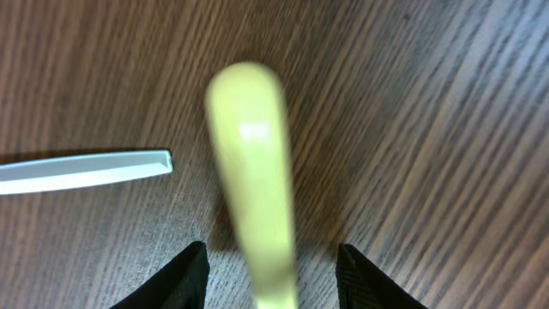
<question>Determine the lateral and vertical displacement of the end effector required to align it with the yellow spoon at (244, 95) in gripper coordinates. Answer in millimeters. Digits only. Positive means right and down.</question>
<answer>(-8, -53)</answer>
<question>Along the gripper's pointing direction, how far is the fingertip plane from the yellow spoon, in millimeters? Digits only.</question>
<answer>9</answer>
